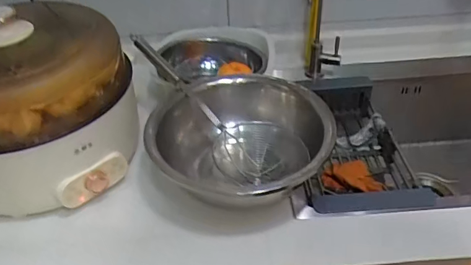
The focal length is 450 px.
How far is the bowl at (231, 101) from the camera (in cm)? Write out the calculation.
Opposite edges: (144, 137), (336, 137)
Actual span ≈ 30.9 cm
Span in the image = 336 − 144 = 192 px
Depth = focal length × actual span / span in the image = 450 × 30.9 / 192 = 72.4 cm
